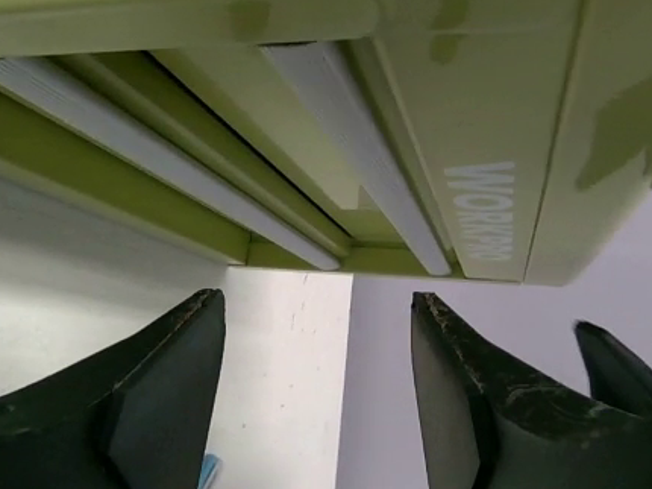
From the camera, how far is the point at [496, 299]? Answer in a sentence.
The point at [496, 299] lies at roughly 0.675 meters from the camera.
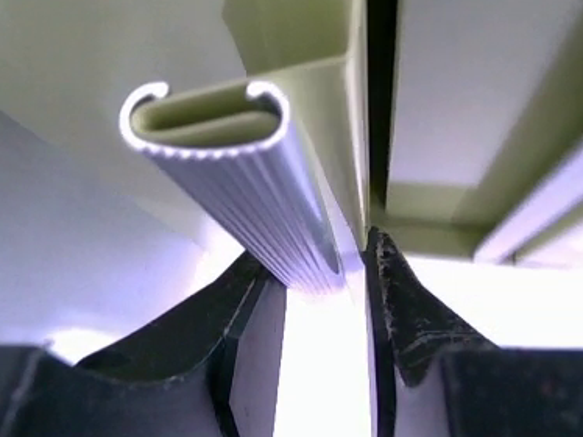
From the camera, how far is the point at [111, 325]? Answer in a sentence.
The point at [111, 325] lies at roughly 0.202 meters from the camera.
